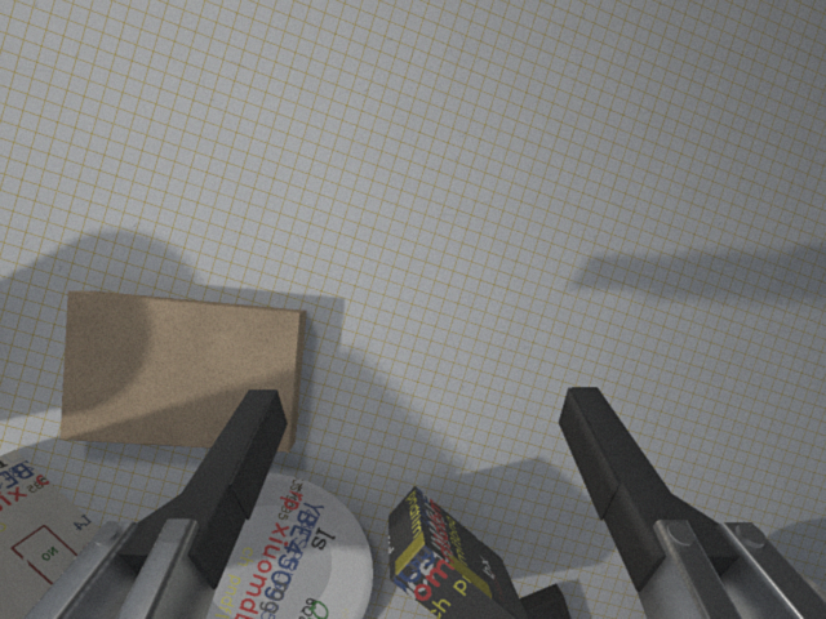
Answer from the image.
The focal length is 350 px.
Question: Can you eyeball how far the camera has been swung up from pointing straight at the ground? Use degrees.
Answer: 6

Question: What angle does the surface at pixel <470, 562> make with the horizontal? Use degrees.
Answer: 90

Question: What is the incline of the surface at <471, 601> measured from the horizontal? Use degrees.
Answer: 0

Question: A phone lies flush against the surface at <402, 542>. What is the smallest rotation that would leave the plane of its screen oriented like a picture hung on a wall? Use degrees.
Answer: 0

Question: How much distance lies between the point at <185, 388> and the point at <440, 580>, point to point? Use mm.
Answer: 181

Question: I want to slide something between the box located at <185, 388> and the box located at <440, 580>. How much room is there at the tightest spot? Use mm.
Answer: 82

